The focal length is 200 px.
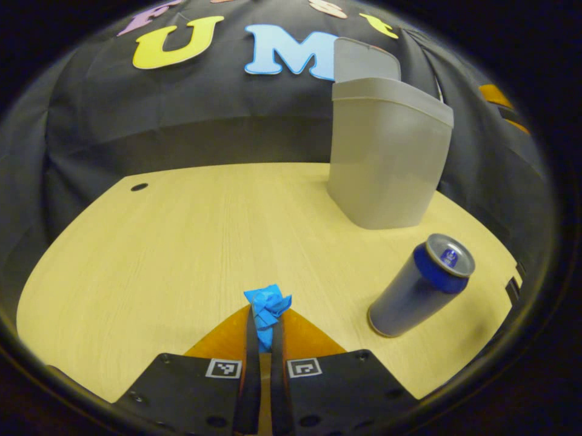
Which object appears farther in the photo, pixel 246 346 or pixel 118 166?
pixel 118 166

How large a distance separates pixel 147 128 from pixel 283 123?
47.7cm

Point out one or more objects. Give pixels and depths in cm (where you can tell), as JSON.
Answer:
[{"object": "crumpled paper", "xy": [267, 303]}, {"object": "pop can", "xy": [420, 293]}, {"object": "bin", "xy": [384, 157], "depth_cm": 25.9}, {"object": "table", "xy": [165, 254]}]

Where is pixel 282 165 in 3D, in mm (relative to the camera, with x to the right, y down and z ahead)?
(-25, -207, 651)

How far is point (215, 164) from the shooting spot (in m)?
0.631

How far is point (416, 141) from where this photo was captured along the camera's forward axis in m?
0.236

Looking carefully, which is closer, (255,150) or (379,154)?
(379,154)

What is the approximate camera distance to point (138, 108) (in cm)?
39.0

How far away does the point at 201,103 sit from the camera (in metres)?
0.480

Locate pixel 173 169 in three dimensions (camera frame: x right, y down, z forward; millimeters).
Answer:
(-416, -205, 582)

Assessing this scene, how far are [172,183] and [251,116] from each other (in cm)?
36.3

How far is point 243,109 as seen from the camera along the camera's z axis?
54.6cm

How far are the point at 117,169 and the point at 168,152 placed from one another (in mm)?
236

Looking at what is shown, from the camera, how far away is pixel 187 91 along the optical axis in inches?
17.06

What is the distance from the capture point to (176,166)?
1.903ft

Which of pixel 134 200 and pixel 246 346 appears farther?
pixel 134 200

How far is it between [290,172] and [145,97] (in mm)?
585

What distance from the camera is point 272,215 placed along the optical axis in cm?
36.4
